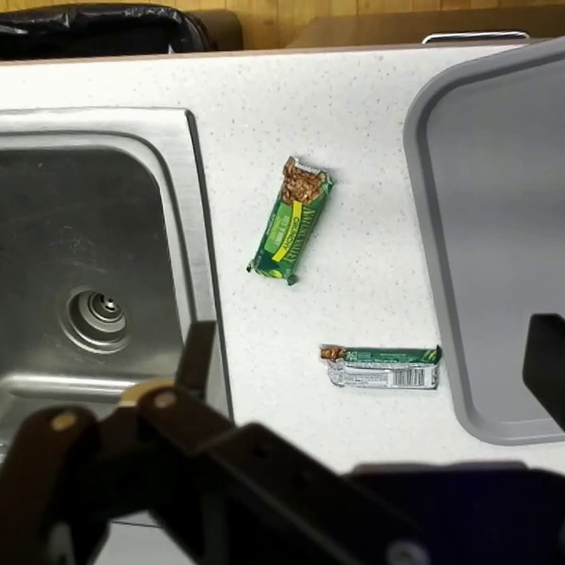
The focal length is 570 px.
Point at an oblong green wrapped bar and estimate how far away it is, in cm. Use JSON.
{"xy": [292, 227], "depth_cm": 54.5}
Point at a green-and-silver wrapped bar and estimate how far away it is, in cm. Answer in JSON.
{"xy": [385, 369], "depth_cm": 62.6}
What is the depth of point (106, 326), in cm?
84.9
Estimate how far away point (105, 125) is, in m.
0.545
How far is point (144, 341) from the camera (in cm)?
82.8
